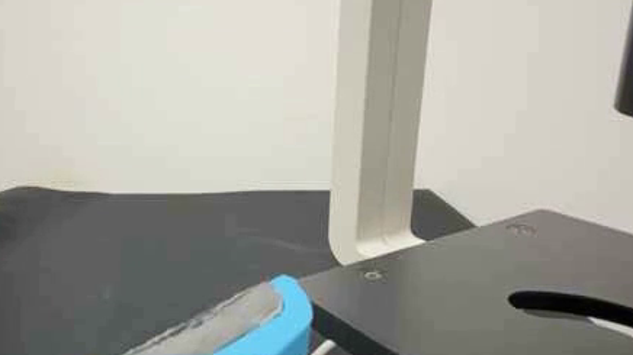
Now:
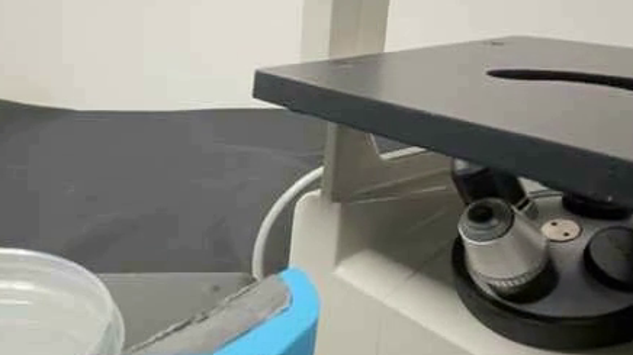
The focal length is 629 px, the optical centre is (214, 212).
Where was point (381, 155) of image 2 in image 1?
hidden
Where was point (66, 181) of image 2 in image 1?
[100, 291]
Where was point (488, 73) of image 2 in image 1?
[510, 299]
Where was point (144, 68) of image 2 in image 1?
[176, 163]
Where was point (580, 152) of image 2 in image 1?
out of view
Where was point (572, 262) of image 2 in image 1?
out of view
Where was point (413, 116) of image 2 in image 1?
out of view
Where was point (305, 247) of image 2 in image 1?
out of view
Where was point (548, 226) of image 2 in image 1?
out of view
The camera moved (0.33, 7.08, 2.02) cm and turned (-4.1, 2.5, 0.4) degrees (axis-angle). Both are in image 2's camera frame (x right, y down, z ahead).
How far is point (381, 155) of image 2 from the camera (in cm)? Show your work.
Same point in image 1: hidden, so can't triangulate
Depth ≈ 30.4 cm
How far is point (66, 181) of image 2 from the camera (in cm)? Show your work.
Same point in image 1: (100, 291)
Lens distortion: small
Without the rotation = (100, 291) rotated by (4.1, -2.5, -0.4) degrees = (73, 247)
Shift in y = 247 - 181 = 66 px
Pixels from centre = 247 - 212 = 35 px
Depth = (focal length · move down - pixels from centre · move ahead) / shift = (629 · 7.08 - 35 · 2.02) / 66 = (4453.32 - 70.7) / 66 = 4382.62 / 66 = 66.4 cm
